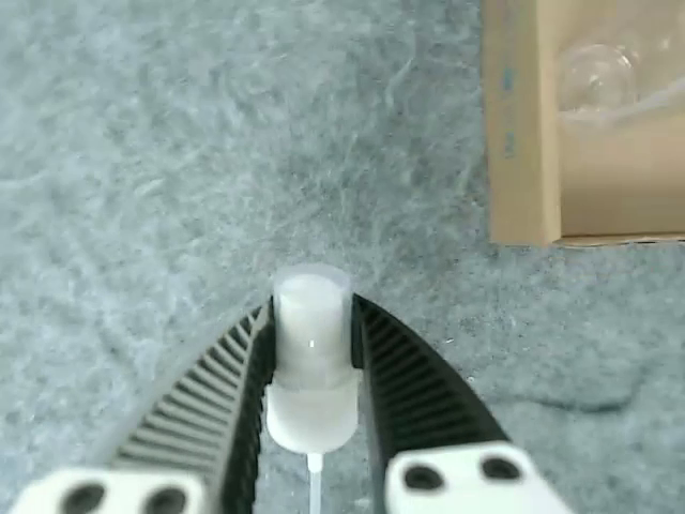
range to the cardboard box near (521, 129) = 17 cm.
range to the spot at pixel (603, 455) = 21 cm.
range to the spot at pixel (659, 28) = 22 cm.
